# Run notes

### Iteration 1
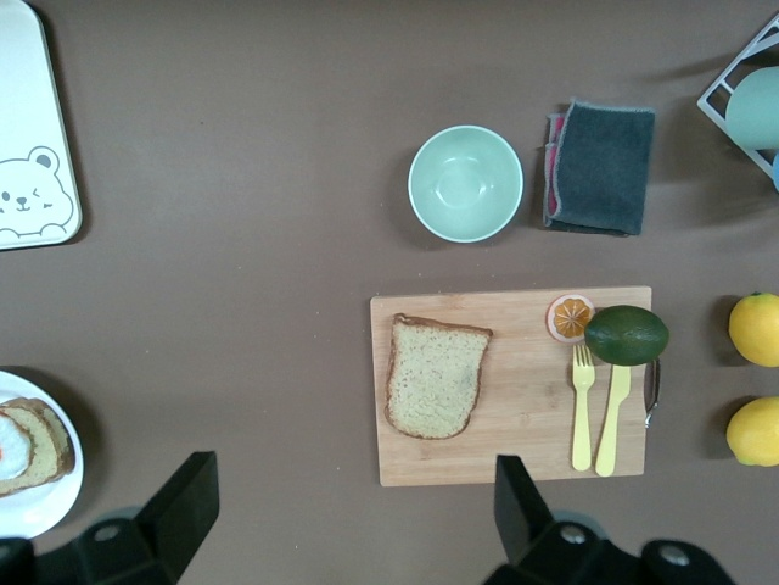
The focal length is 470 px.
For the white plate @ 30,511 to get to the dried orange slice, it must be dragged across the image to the right.

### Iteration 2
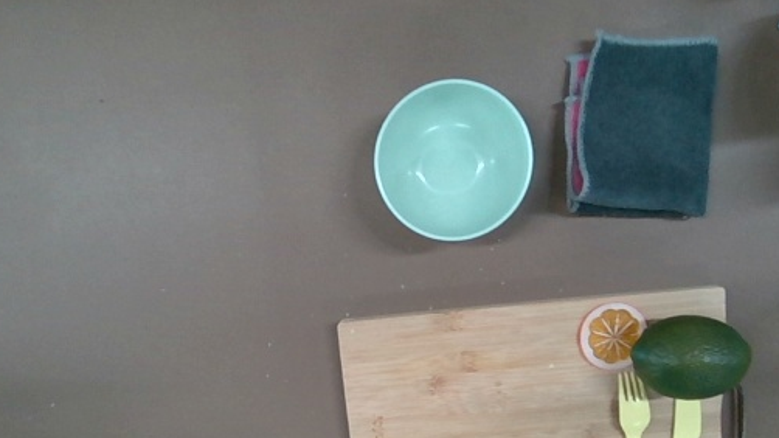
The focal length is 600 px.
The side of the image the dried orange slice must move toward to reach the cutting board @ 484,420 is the left.
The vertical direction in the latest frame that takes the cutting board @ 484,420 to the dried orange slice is up.
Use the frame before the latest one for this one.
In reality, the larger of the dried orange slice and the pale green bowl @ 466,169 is the pale green bowl.
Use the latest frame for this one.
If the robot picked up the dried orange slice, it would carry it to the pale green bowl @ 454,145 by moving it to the left in the frame.
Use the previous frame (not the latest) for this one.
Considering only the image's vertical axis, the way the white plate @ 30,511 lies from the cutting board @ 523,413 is down.
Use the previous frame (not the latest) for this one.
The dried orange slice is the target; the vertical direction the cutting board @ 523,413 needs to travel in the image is up.
